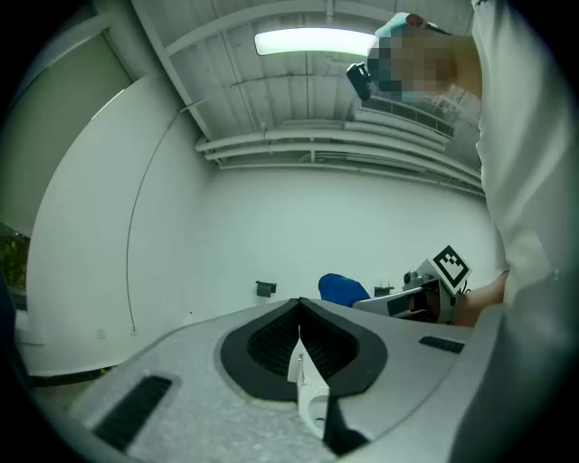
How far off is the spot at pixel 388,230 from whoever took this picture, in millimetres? 1305 millimetres.
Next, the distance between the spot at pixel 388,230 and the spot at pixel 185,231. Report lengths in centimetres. 238.4 centimetres.
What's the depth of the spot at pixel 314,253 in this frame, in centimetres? 131.7 centimetres.
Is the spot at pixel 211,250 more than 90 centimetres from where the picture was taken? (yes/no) Yes.
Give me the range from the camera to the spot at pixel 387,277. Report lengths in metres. 1.160 metres.
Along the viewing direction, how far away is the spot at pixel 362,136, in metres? 1.092 metres.
